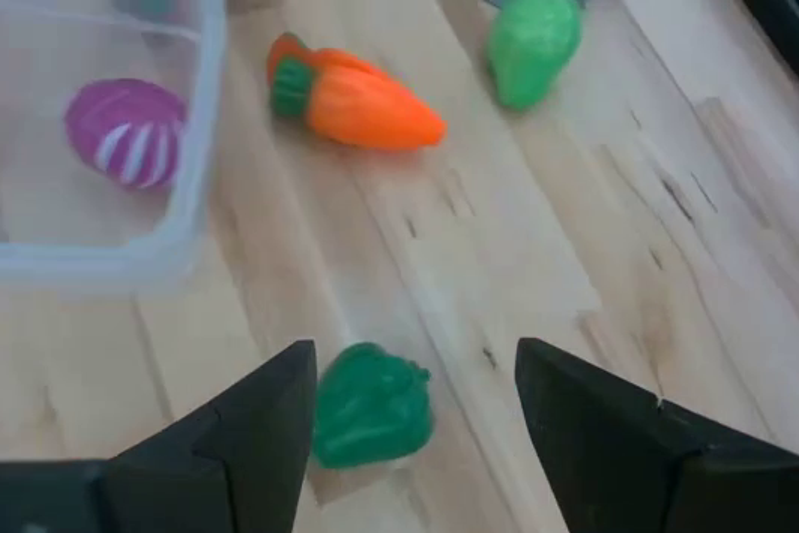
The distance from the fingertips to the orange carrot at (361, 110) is 16.3 cm.
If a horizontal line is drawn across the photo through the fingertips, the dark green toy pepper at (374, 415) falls below it.
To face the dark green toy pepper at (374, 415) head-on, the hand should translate 0.9 cm left and 5.9 cm down.
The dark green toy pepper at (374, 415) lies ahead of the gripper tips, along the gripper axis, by 5.8 cm.
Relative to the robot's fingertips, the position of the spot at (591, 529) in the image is lower.
